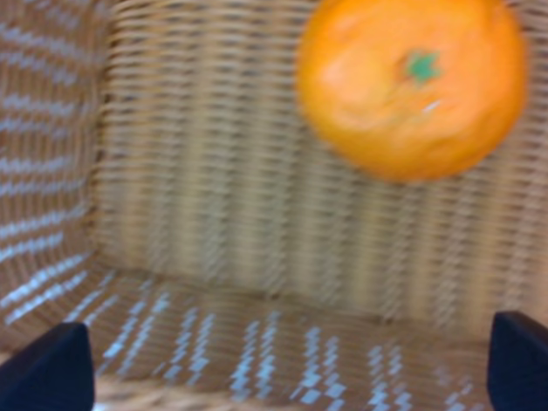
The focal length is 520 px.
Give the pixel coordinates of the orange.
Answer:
(413, 84)

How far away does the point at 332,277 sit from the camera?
0.707 ft

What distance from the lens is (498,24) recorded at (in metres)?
0.15

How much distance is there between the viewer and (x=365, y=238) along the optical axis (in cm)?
21.1

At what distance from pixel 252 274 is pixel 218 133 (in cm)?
6.0

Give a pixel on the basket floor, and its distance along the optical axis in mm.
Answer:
(212,171), 215 mm

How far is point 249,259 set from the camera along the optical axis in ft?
0.71

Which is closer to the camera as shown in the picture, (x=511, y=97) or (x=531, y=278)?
(x=511, y=97)

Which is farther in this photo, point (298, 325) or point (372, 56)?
point (298, 325)

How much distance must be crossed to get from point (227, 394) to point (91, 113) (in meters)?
0.12

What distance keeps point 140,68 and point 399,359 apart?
0.501 ft

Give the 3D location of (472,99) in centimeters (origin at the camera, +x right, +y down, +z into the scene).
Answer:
(5.6, -3.0, 15.0)

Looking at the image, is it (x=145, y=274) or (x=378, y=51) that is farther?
(x=145, y=274)

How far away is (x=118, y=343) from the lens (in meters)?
0.19

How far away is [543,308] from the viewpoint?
21.2cm

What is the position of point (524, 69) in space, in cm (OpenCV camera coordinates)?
(7.2, -3.9, 15.4)

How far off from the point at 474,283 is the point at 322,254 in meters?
0.06

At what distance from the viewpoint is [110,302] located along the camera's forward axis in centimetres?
20.5

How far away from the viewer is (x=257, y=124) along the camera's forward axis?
212 millimetres
